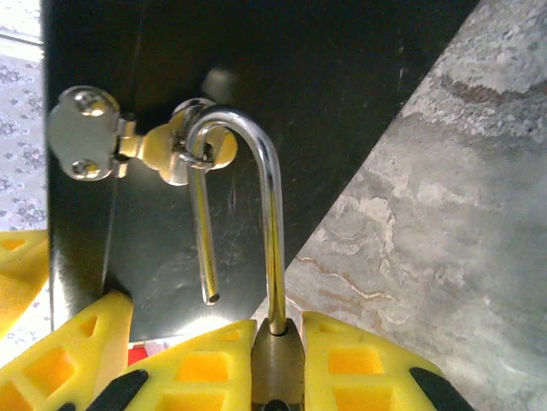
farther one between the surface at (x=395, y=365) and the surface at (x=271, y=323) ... surface at (x=271, y=323)
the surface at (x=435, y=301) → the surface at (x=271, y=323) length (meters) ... 0.04
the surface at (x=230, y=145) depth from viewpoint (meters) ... 0.09
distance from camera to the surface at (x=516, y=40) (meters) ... 0.07
